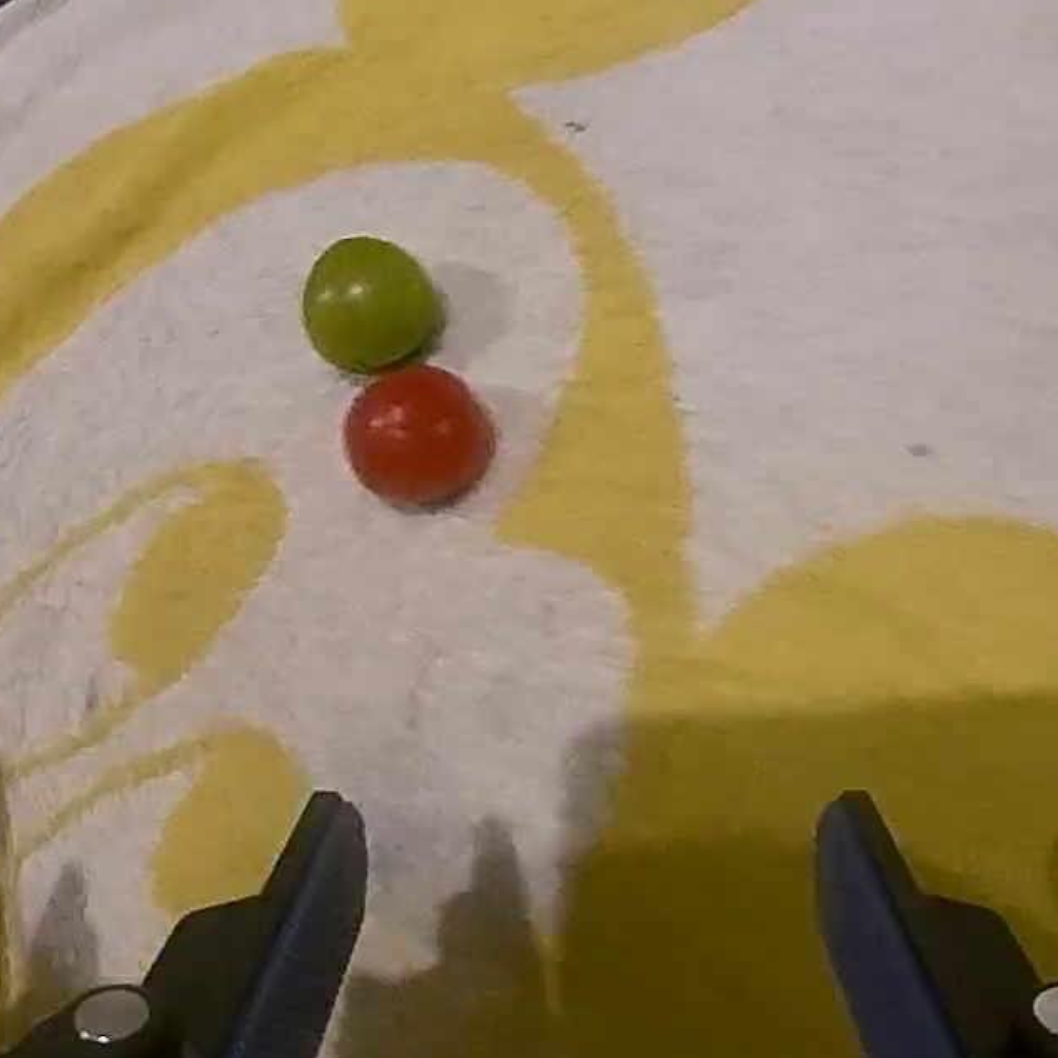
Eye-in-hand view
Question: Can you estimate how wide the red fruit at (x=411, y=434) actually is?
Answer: 28 mm

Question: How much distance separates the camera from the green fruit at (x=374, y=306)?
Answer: 208 mm

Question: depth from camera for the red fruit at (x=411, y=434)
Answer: 194 mm

